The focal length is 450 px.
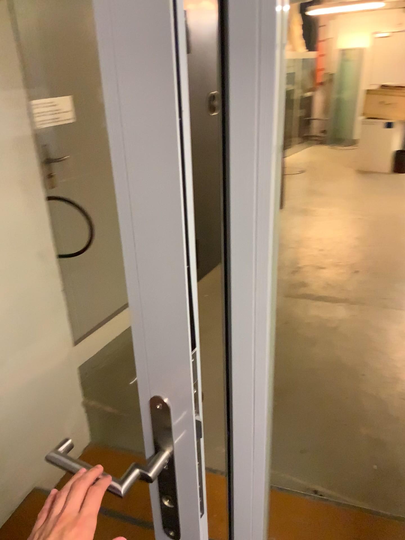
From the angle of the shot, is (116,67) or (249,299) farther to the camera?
(249,299)

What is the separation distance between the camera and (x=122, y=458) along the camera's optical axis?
217cm

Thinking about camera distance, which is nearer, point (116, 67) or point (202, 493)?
point (116, 67)

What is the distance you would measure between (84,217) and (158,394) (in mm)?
2161

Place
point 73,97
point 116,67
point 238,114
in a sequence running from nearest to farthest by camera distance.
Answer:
point 116,67, point 238,114, point 73,97

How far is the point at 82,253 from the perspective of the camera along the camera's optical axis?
2.69m

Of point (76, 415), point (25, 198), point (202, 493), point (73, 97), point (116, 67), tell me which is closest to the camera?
point (116, 67)

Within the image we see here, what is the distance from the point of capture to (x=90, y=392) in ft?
9.36

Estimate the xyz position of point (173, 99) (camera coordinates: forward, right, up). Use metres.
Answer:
(0.44, -0.03, 0.16)

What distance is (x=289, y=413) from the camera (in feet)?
8.43

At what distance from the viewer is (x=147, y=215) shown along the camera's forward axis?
515 mm

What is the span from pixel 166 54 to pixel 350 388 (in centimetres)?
260

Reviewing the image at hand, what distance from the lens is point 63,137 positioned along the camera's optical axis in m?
2.46

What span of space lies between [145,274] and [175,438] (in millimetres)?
250

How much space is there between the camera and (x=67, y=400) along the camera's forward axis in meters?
2.08

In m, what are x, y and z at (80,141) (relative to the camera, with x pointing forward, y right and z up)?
(2.51, -0.68, 0.69)

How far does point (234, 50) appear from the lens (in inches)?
20.6

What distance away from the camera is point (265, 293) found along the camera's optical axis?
0.65m

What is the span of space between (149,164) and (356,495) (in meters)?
2.10

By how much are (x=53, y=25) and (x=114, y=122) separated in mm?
2090

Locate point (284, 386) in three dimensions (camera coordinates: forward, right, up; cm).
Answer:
(268, 50, -73)

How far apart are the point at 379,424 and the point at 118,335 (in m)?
1.71

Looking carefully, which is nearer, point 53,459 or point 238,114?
point 238,114
